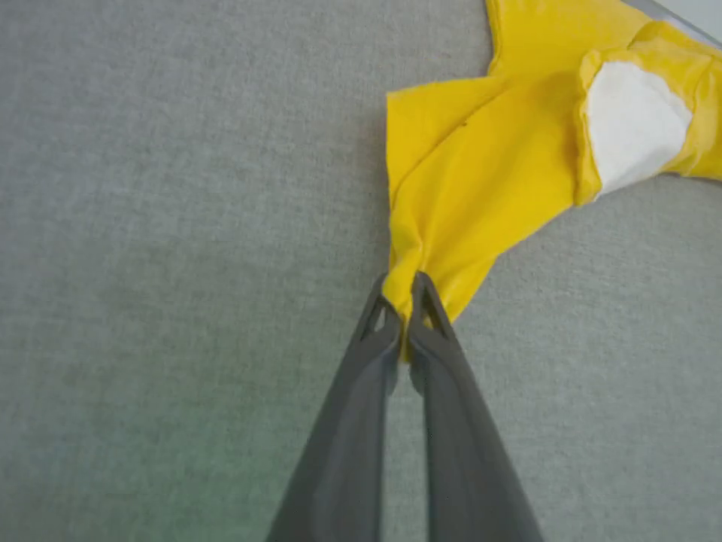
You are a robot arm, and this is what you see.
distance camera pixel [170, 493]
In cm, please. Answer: 9.7
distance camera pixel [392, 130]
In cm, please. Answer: 12.5
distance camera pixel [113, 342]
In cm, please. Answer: 10.1
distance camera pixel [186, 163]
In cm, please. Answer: 11.5
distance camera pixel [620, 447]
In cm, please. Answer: 13.0
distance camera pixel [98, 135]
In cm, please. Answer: 11.2
